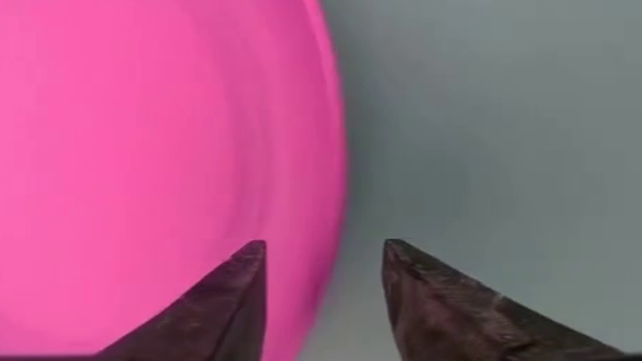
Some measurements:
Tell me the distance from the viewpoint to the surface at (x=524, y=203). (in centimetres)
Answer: ~10.9 centimetres
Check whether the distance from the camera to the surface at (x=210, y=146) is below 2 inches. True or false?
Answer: False
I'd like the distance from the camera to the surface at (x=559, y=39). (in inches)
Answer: ~4.1 inches
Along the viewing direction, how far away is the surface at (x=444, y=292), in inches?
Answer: ~3.0 inches
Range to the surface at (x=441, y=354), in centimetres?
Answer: ~7.8 centimetres
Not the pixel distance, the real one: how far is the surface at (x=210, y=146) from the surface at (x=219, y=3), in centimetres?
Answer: ~4.1 centimetres
